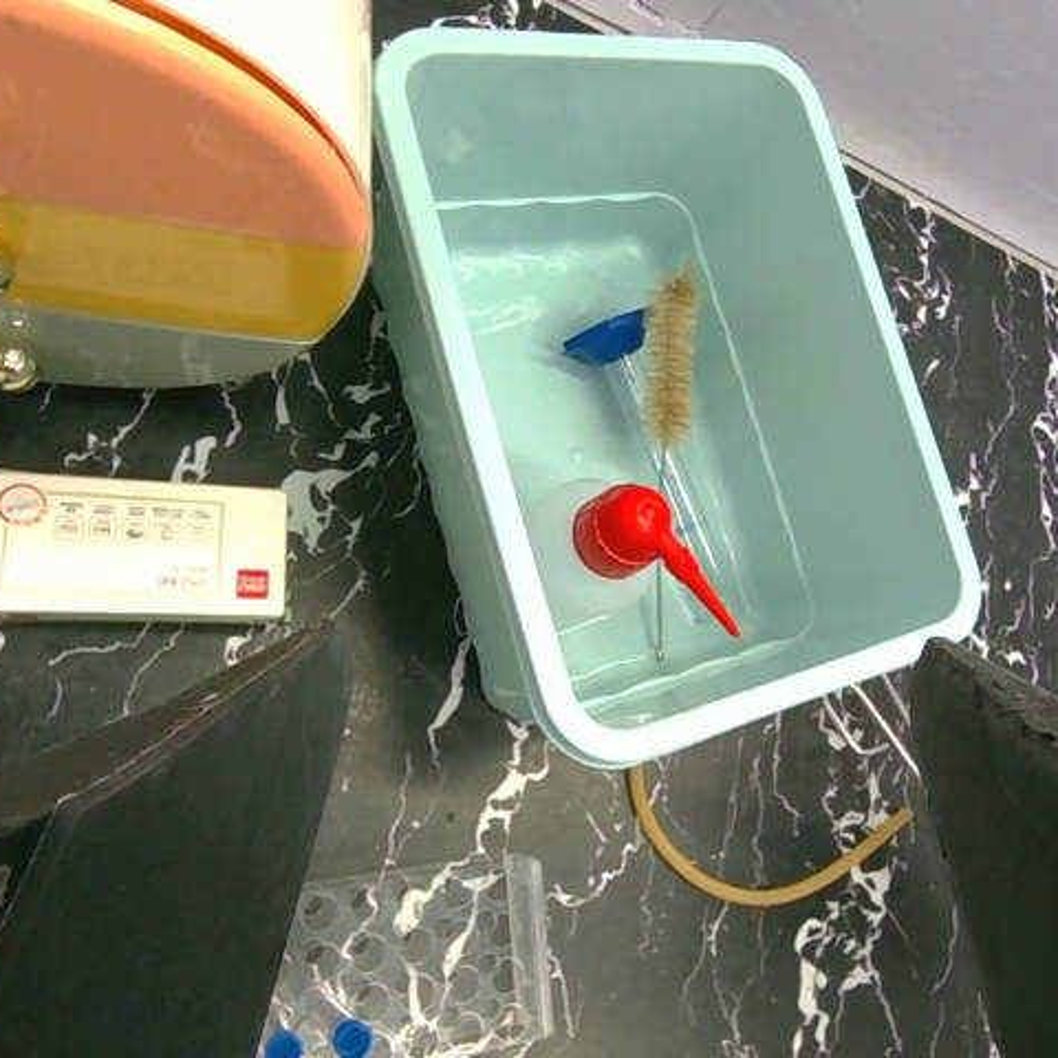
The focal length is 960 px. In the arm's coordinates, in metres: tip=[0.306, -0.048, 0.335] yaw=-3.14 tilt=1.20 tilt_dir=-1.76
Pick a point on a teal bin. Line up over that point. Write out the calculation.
Teal bin: at (598, 159)
Where the gripper would land: (320, 751)
Offset right in the image: about 0.091 m
Offset up in the image: about 0.282 m
Image right, in the arm's axes = (cos(yaw), sin(yaw)) = (cos(-3.14), sin(-3.14)) = (-1.000, -0.002)
Image up, in the arm's axes = (-sin(yaw), cos(yaw)) = (0.002, -1.000)
Move = offset right * image right + offset up * image up = 0.091 * (-1.000, -0.002) + 0.282 * (0.002, -1.000) = (-0.090, -0.282) m
New position = tip + move = (0.306, -0.048) + (-0.090, -0.282) = (0.216, -0.330) m
Length of the move = sqrt((-0.090)^2 + (-0.282)^2) = 0.296 m
Lined up before moving (within 0.02 m)? 0.296 >= 0.02, so no
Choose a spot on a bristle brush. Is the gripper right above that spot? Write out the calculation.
Bristle brush: at (677, 298)
Where the gripper would land: (320, 751)
Offset right in the image: about 0.140 m
Offset up in the image: about 0.223 m
Image right, in the arm's axes = (cos(yaw), sin(yaw)) = (cos(-3.14), sin(-3.14)) = (-1.000, -0.002)
Image up, in the arm's axes = (-sin(yaw), cos(yaw)) = (0.002, -1.000)
Move = offset right * image right + offset up * image up = 0.140 * (-1.000, -0.002) + 0.223 * (0.002, -1.000) = (-0.140, -0.223) m
New position = tip + move = (0.306, -0.048) + (-0.140, -0.223) = (0.166, -0.271) m
Length of the move = sqrt((-0.140)^2 + (-0.223)^2) = 0.263 m
Lined up (within 0.02 m)? 0.263 >= 0.02, so no
